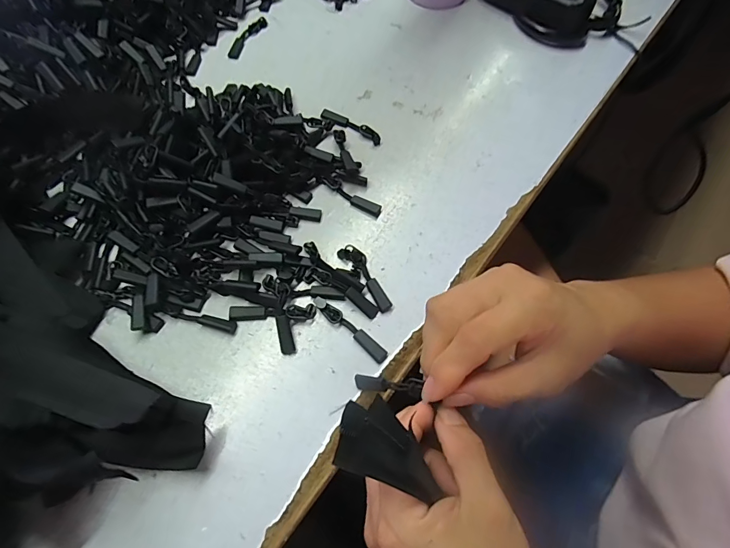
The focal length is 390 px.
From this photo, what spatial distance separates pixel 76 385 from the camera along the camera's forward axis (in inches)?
7.92

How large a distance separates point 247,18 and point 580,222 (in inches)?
22.29

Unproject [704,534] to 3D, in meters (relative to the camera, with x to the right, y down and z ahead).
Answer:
(0.156, 0.119, 0.178)

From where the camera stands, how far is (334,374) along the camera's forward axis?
24.8cm

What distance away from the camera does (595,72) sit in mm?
362

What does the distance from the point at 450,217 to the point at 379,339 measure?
0.11 metres

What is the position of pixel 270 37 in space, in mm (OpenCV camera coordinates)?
(-92, -229, 377)

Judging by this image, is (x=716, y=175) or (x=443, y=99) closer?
(x=443, y=99)

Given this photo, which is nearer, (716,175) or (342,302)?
(342,302)

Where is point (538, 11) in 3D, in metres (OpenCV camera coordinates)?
(0.164, -0.249, 0.368)

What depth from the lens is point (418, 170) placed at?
315 mm

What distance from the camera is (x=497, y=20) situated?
15.31 inches

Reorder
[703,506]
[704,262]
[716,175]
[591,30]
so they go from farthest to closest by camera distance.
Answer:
[704,262] → [716,175] → [591,30] → [703,506]

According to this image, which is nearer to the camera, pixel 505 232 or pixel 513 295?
pixel 513 295

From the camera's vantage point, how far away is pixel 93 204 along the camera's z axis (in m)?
0.28

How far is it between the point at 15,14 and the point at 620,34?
54.3cm

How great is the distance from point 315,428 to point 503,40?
388 mm

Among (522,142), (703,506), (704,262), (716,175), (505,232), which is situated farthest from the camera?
(704,262)

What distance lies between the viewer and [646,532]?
0.675 ft

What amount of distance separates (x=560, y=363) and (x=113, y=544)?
0.837 feet

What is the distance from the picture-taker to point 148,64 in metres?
0.34

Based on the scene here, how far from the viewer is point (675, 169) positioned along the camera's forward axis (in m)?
0.45
